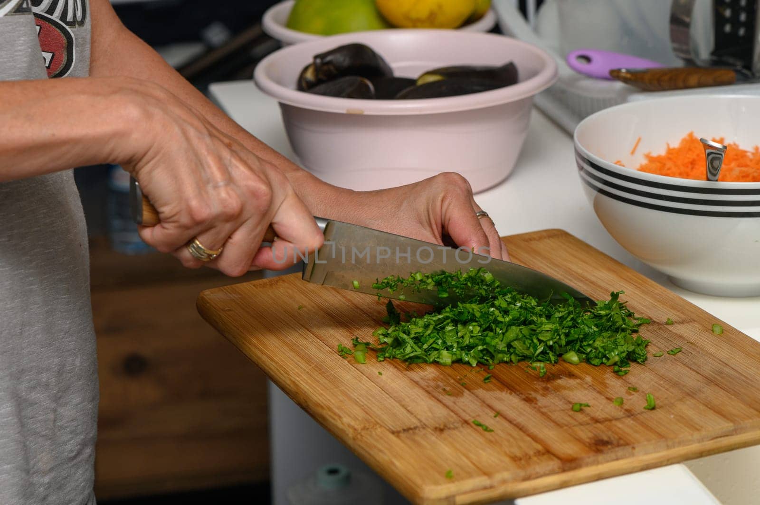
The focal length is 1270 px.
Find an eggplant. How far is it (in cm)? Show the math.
Position in the image: (448, 88)
Edge pixels: (396, 95), (502, 84)
Span in pixels = sqrt((502 - 396)^2 + (95 - 84)^2) = 107 px
Physical span ≈ 9.1 cm
Distance = focal length * physical span / span in pixels = 1270 * 9.1 / 107 = 108.0 cm
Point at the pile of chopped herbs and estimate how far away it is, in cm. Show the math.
Position in the image: (505, 327)
Edge pixels: (344, 348), (647, 341)
Span in pixels = sqrt((647 - 344)^2 + (348 - 341)^2) = 303 px
Physical span ≈ 21.0 cm
Distance = focal length * physical span / span in pixels = 1270 * 21.0 / 303 = 88.0 cm
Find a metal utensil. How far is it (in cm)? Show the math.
Position in the image: (392, 258)
Edge pixels: (134, 216), (590, 300)
Span in pixels = sqrt((590 - 134)^2 + (300 - 216)^2) = 464 px
Physical span ≈ 32.7 cm
Distance = focal length * physical span / span in pixels = 1270 * 32.7 / 464 = 89.5 cm
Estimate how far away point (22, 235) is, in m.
0.852
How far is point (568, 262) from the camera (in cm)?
100.3
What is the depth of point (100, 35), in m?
0.971
